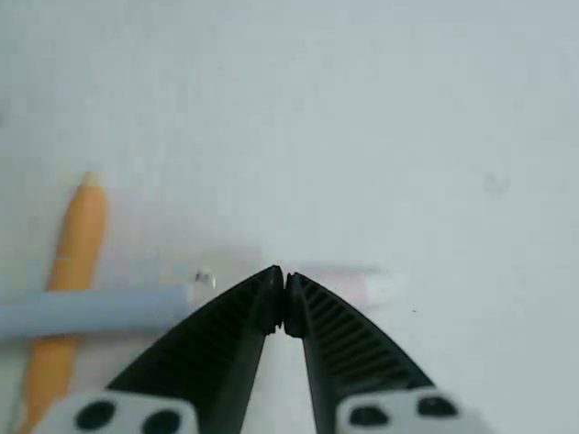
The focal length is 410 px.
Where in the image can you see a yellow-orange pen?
[70, 261]

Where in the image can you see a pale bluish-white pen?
[97,307]

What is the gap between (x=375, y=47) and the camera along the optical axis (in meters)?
0.186

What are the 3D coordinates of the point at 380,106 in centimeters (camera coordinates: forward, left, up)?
(18.5, -4.1, 5.0)

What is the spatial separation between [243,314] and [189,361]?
0.063 ft

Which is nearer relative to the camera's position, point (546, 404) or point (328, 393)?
point (328, 393)

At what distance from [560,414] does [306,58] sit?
0.203 metres

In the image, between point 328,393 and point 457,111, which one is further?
point 457,111

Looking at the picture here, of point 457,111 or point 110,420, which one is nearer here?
point 110,420

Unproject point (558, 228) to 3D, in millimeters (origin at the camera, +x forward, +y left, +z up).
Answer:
(205, -135, -6)

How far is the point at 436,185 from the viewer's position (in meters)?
0.191

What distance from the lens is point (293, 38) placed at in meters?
0.177

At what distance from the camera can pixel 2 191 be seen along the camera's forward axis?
15.0cm

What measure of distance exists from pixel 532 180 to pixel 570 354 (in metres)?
0.086

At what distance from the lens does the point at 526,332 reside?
0.193 m

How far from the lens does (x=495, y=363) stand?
0.188m

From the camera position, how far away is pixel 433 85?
0.193m

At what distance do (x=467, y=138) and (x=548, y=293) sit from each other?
0.086m

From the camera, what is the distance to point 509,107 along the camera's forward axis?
203mm
